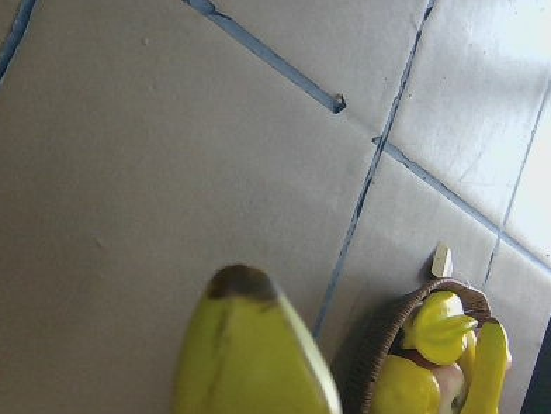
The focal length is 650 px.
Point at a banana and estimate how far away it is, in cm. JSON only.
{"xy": [255, 397], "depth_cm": 23.3}
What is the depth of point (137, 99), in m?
0.397
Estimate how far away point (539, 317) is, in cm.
113.2
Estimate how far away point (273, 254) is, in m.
0.531
